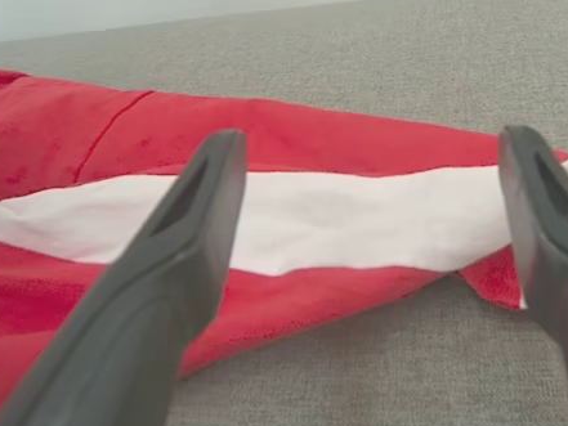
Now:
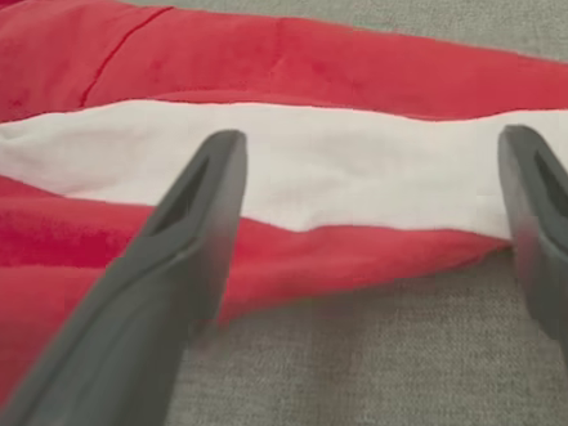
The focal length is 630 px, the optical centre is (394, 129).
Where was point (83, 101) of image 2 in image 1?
[76, 176]
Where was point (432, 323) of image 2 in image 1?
[373, 355]
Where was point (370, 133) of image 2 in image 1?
[320, 199]
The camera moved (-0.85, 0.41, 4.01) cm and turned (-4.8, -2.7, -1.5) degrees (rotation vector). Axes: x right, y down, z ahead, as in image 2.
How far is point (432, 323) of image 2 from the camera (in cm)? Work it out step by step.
Match in image 1: (373, 355)
Lens distortion: small
With the camera's turn undone = (373, 355) rotated by (4.8, 2.7, 1.5) degrees = (398, 297)
Shift in x = 398 - 432 = -34 px
Pixels from centre = 398 - 394 = 4 px
Depth = (focal length · move right - pixels from centre · move ahead) / shift = (630 · (-0.85) - 4 · 4.01) / (-34) = (-535.5 - 16.04) / (-34) = -551.54 / (-34) = 16.2 cm
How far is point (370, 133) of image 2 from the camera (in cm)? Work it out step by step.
Match in image 1: (320, 199)
Lens distortion: small
With the camera's turn undone = (320, 199) rotated by (4.8, 2.7, 1.5) degrees = (349, 144)
Shift in x = 349 - 370 = -21 px
Pixels from centre = 349 - 394 = -45 px
Depth = (focal length · move right - pixels from centre · move ahead) / shift = (630 · (-0.85) - (-45) · 4.01) / (-21) = (-535.5 - (-180.45)) / (-21) = -355.05 / (-21) = 16.9 cm
